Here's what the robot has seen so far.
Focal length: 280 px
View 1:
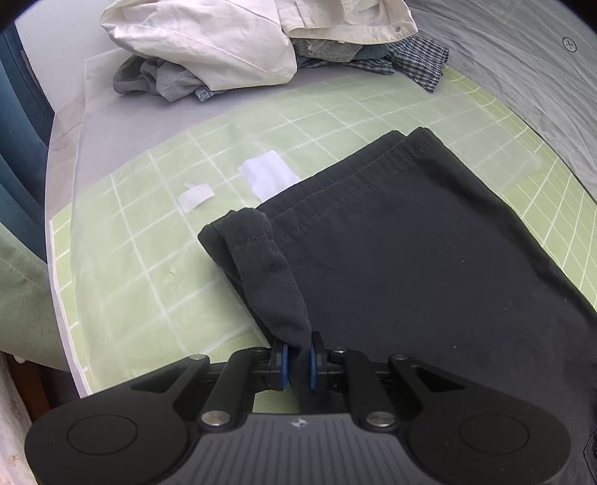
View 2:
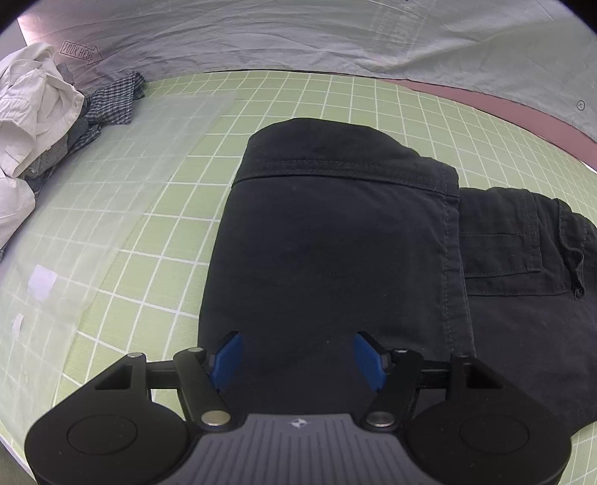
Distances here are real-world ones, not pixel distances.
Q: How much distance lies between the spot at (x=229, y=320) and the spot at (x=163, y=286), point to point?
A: ~9.7 cm
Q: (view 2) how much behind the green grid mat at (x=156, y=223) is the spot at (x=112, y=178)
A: ~4.1 cm
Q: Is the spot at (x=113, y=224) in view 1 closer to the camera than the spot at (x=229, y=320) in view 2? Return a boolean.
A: false
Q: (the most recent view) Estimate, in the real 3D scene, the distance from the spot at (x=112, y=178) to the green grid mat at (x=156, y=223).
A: ~13.3 cm
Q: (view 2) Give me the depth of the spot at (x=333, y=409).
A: ~13.7 cm
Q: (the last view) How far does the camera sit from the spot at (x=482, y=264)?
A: ~19.0 cm
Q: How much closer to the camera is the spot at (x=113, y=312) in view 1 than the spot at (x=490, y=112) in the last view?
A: 20.9 cm
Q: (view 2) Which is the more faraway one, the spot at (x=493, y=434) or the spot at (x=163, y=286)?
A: the spot at (x=163, y=286)
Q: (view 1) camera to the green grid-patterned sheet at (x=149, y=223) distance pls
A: ~20.1 cm
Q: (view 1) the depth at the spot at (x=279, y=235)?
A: ~18.5 cm
